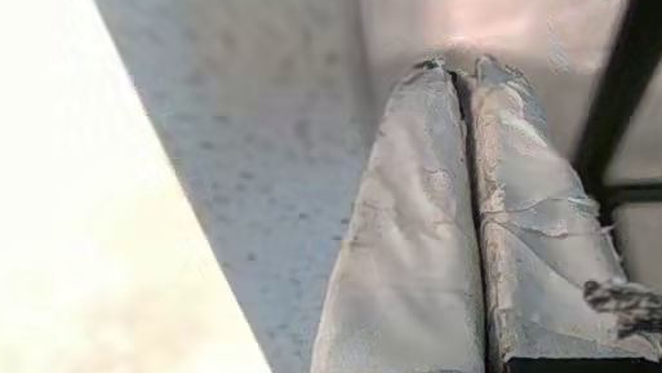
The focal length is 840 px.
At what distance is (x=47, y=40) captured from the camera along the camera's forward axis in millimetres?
1113

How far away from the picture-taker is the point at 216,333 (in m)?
0.841

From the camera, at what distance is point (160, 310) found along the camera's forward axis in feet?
2.830

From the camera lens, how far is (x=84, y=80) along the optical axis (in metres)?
1.062

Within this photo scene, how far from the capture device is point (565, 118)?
0.925m

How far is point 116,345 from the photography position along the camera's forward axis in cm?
84.5

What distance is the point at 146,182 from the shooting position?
37.75 inches

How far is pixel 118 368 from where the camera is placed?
32.69 inches
